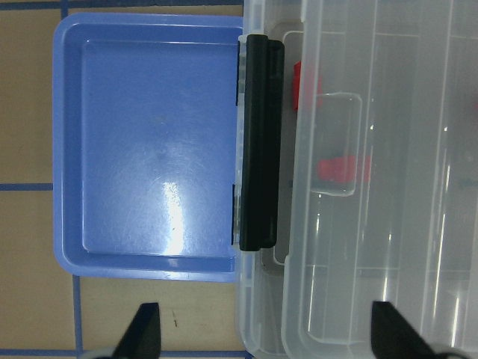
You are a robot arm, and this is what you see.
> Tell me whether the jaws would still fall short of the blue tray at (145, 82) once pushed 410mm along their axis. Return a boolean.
False
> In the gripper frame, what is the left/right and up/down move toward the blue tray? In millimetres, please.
138mm left, then 154mm up.
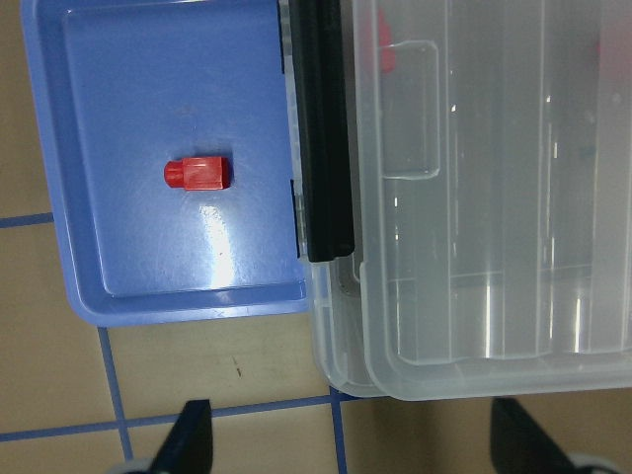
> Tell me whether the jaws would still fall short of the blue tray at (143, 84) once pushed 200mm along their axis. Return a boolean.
True
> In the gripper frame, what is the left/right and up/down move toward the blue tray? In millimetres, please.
182mm left, then 176mm up.
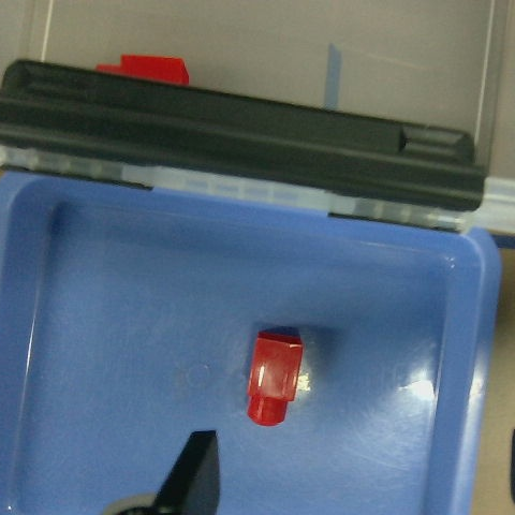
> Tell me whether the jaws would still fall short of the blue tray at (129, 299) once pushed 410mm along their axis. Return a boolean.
False
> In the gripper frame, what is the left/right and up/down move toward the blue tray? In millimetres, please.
148mm left, then 12mm up.
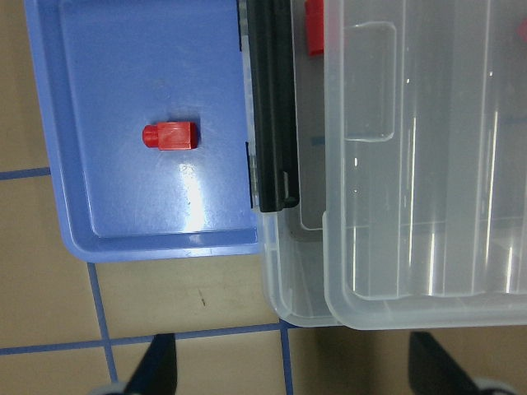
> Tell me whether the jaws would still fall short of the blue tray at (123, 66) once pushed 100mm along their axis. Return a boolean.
True
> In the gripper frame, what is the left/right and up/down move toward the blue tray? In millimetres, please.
176mm left, then 181mm up.
